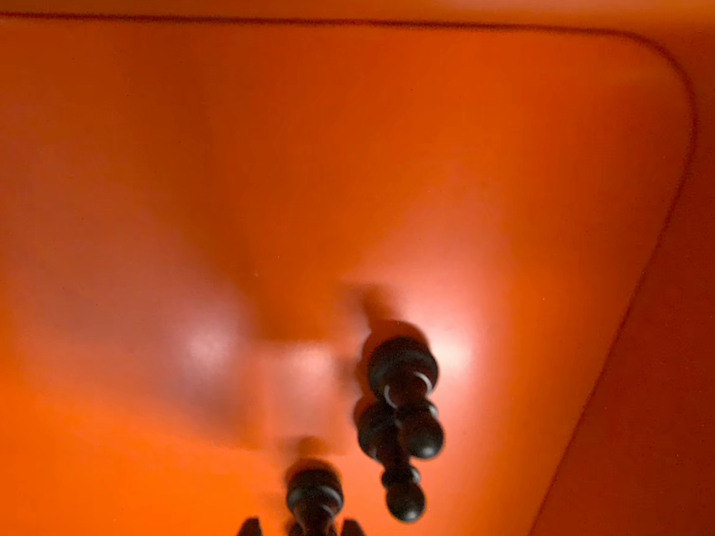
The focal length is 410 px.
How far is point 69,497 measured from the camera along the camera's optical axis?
0.336 ft

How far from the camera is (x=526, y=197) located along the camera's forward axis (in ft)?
0.272

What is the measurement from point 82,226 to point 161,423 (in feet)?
0.160

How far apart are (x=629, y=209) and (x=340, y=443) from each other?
0.253 feet

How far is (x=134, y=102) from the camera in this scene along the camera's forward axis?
68 mm

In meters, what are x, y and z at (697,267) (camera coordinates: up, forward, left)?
(0.000, 0.080, -0.058)

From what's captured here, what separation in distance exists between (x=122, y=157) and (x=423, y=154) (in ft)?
0.178

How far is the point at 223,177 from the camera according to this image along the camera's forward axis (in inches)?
2.94

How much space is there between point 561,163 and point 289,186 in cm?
4.9

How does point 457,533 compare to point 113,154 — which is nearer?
point 113,154

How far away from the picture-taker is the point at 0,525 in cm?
10.4

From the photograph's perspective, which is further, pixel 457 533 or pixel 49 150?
pixel 457 533

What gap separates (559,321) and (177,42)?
9.0 centimetres

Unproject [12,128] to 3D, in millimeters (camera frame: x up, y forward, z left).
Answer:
(23, 67, 61)

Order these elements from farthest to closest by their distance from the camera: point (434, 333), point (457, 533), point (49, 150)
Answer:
point (457, 533) → point (434, 333) → point (49, 150)

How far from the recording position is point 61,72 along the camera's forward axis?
2.55 inches

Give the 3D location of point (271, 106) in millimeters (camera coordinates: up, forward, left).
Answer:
(26, 71, 15)

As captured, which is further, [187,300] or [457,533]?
[457,533]

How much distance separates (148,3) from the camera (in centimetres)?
6.2

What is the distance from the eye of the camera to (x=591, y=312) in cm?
9.4

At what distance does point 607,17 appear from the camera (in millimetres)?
69

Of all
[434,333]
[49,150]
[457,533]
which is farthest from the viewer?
[457,533]

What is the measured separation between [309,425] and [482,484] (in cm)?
5.1
